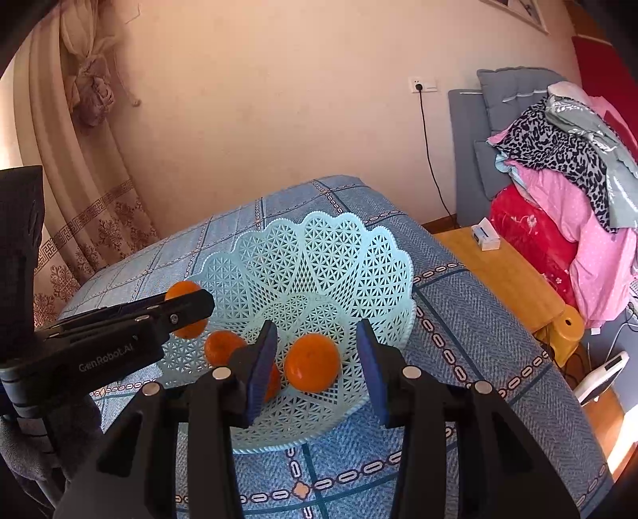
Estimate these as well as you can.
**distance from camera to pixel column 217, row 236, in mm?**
434 millimetres

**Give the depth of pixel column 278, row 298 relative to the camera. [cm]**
25.1 centimetres

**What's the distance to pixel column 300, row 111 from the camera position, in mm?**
963 millimetres

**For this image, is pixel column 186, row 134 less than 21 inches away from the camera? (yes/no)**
No

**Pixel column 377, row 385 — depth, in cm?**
7.5 centimetres

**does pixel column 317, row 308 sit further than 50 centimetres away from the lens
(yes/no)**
No

